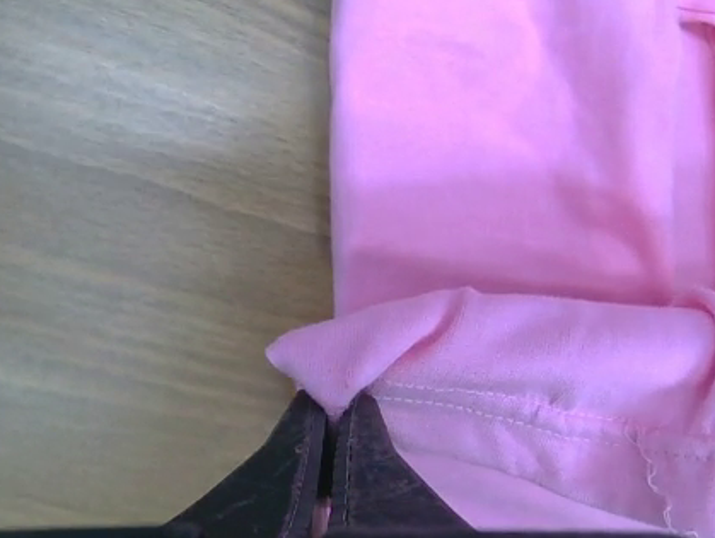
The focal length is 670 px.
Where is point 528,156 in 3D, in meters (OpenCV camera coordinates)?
(0.048, -0.031, 0.192)

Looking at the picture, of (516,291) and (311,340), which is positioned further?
(516,291)

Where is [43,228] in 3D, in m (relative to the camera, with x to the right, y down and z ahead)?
(-0.087, -0.011, 0.187)

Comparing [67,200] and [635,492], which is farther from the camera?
[67,200]

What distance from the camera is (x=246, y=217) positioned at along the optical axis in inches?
7.66

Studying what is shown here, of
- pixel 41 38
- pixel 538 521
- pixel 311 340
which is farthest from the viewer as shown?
pixel 538 521

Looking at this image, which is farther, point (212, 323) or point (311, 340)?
point (212, 323)

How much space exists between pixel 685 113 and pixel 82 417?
7.92 inches

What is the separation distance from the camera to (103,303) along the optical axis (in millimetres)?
193

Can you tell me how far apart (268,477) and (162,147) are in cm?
12.2

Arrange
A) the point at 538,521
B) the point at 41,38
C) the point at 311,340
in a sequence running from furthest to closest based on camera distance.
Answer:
the point at 538,521 → the point at 41,38 → the point at 311,340

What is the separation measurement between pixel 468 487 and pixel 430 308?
0.266 ft

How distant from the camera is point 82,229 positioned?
0.189 meters

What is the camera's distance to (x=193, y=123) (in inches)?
7.43

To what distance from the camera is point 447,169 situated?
0.190m

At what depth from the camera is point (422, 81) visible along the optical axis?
18.6cm

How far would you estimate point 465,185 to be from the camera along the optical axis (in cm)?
19.1

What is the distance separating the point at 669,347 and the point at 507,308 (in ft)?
0.125

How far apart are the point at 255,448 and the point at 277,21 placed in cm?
12.5

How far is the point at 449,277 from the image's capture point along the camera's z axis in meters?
0.191

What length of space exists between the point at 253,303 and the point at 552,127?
9.9cm

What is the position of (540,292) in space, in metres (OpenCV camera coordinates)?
(0.053, 0.007, 0.194)

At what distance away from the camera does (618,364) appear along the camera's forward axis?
0.146 m
